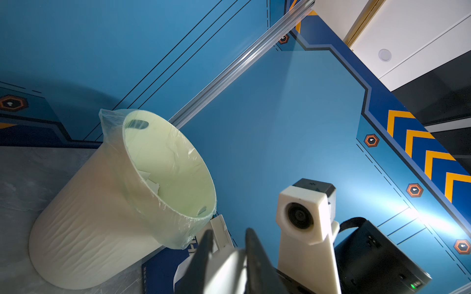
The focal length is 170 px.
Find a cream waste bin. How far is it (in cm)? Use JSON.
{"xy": [136, 202], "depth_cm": 24.4}
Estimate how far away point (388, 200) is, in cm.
56.9
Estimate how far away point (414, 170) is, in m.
0.556
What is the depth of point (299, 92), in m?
0.659
